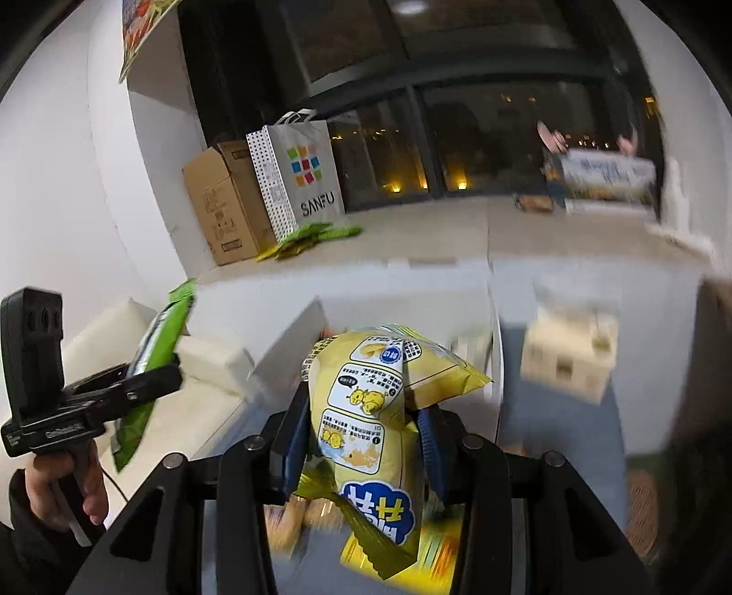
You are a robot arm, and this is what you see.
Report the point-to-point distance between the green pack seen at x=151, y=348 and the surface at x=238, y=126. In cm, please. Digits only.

121.1

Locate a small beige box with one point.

x=572, y=353

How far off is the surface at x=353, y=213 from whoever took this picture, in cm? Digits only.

100.7

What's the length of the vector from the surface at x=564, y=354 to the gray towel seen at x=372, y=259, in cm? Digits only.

No gray towel in view

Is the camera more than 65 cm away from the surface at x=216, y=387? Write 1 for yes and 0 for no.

1

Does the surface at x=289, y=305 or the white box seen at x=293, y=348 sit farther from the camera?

surface at x=289, y=305

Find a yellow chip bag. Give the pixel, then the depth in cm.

x=366, y=403, 8.9 cm

